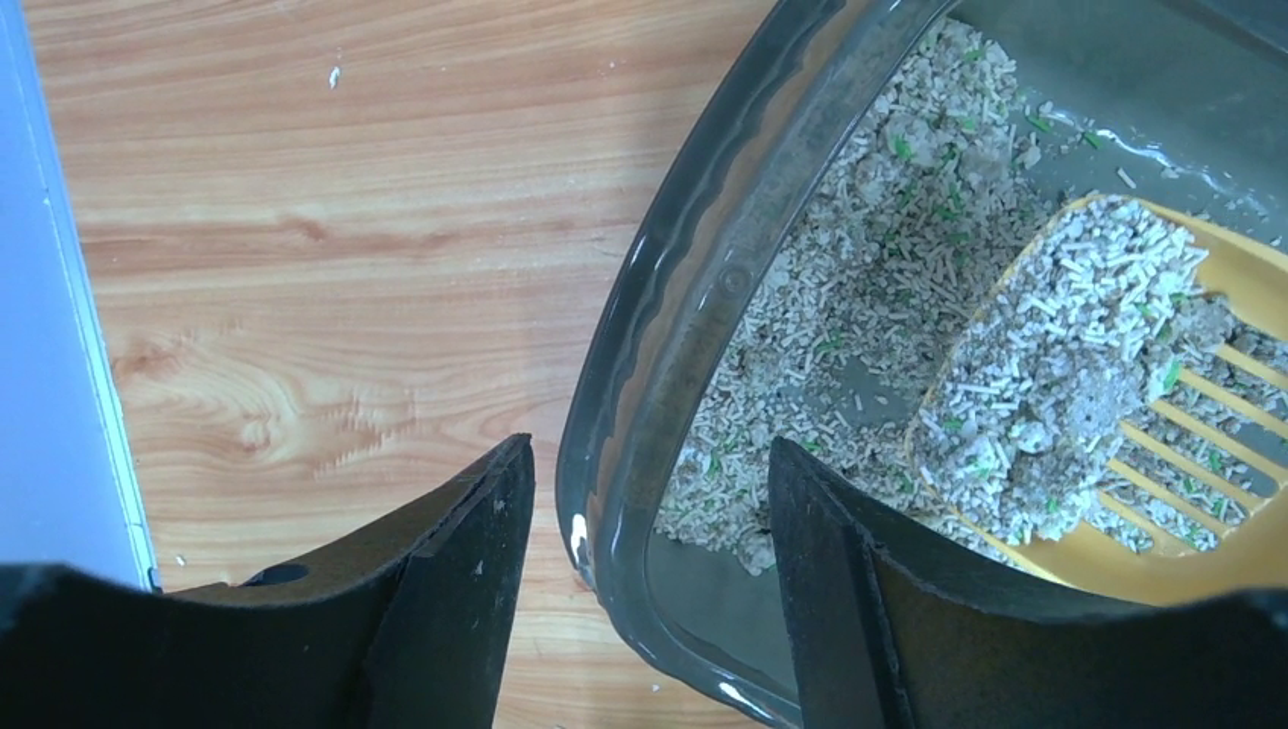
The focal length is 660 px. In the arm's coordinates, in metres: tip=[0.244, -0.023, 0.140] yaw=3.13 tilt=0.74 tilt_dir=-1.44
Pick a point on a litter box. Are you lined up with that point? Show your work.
Litter box: pixel (1156, 67)
Going straight down, the gripper lands at: (657, 432)
Offset right in the picture ≈ 0.146 m
Offset up in the picture ≈ 0.106 m
Picture right, in the arm's axes = (cos(yaw), sin(yaw)) = (cos(3.13), sin(3.13)) = (-1.000, 0.012)
Picture up, in the arm's axes = (-sin(yaw), cos(yaw)) = (-0.012, -1.000)
Move = offset right × picture right + offset up × picture up = 0.146 × (-1.000, 0.012) + 0.106 × (-0.012, -1.000) = (-0.147, -0.104) m
New position = tip + move = (0.244, -0.023) + (-0.147, -0.104) = (0.097, -0.127) m
Length of the move = √((-0.147)² + (-0.104)²) = 0.180 m
Lined up (within 0.02 m)? 0.180 ≥ 0.02, so no
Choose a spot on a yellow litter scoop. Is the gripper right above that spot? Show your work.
Yellow litter scoop: pixel (1165, 576)
Going straight down, the gripper lands at: (657, 432)
Offset right in the picture ≈ 0.196 m
Offset up in the picture ≈ -0.079 m
Picture right, in the arm's axes = (cos(yaw), sin(yaw)) = (cos(3.13), sin(3.13)) = (-1.000, 0.012)
Picture up, in the arm's axes = (-sin(yaw), cos(yaw)) = (-0.012, -1.000)
Move = offset right × picture right + offset up × picture up = 0.196 × (-1.000, 0.012) + (-0.079) × (-0.012, -1.000) = (-0.195, 0.081) m
New position = tip + move = (0.244, -0.023) + (-0.195, 0.081) = (0.049, 0.058) m
Length of the move = √((-0.195)² + 0.081²) = 0.211 m
Lined up (within 0.02 m)? 0.211 ≥ 0.02, so no
